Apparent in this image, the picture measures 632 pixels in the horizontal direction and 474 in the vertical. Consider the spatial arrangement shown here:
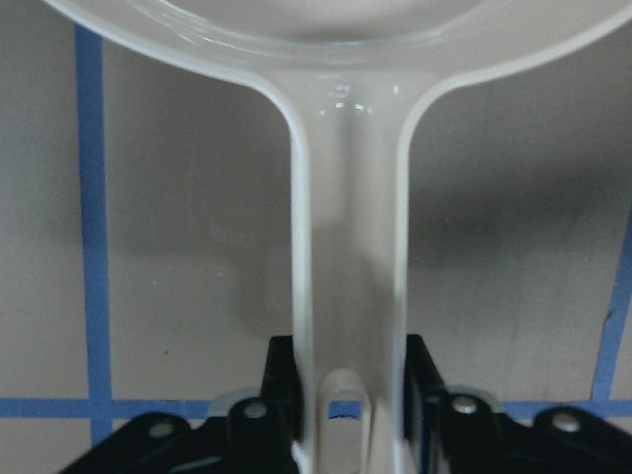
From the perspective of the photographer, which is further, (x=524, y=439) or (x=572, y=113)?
(x=572, y=113)

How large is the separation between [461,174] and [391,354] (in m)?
0.104

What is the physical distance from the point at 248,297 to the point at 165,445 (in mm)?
130

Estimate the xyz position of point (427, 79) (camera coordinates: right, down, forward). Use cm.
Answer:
(3.1, -4.4, 14.5)

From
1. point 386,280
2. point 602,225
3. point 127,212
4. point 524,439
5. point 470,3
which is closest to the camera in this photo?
point 524,439

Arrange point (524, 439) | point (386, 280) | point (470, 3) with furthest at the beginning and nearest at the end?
point (470, 3) → point (386, 280) → point (524, 439)

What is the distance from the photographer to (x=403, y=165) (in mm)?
147

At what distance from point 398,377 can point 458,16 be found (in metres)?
0.132

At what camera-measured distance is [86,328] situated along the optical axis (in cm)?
22.5

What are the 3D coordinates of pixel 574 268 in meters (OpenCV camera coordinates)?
(0.118, 0.014, 0.240)

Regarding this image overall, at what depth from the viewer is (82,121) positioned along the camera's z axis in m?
0.205

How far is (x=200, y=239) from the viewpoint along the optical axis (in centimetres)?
22.0

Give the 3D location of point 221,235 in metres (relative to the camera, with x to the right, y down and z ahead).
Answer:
(-0.040, 0.000, 0.221)

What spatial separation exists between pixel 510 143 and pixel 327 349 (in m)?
0.126

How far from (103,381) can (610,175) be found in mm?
241

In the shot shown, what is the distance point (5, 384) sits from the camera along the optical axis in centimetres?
22.7

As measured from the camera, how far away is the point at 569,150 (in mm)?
226

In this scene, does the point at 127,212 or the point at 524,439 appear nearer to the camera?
the point at 524,439

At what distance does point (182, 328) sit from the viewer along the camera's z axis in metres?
0.229

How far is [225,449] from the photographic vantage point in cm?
9.6

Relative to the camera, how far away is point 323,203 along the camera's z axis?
0.153 metres

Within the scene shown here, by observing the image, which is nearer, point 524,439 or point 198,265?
point 524,439

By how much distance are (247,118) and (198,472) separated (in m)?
0.144
